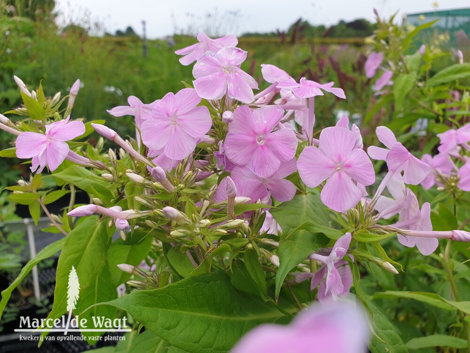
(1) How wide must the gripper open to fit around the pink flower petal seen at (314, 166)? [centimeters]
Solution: 1.3
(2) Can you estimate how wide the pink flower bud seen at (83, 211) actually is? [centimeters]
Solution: 0.3
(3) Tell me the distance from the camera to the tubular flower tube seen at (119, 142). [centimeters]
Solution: 20.4
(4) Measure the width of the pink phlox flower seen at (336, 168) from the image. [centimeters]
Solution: 2.8
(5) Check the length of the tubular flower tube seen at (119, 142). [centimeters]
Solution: 2.7
